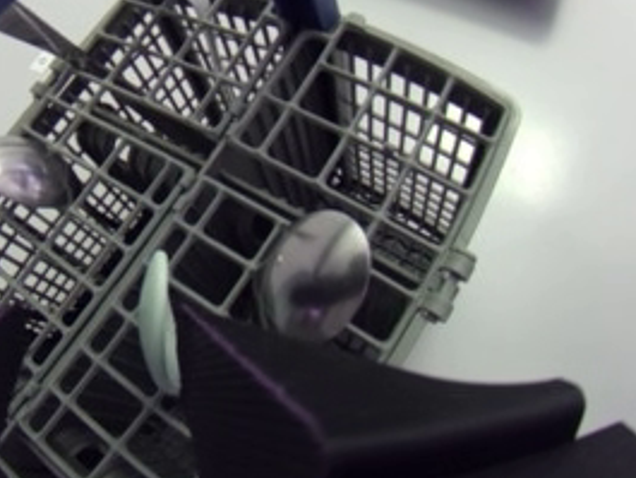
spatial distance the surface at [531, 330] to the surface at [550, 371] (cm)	2.2
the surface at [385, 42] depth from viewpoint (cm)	16.0
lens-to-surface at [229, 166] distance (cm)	15.5
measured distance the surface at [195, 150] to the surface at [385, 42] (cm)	6.8
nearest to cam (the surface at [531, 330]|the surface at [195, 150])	surface at [195, 150]
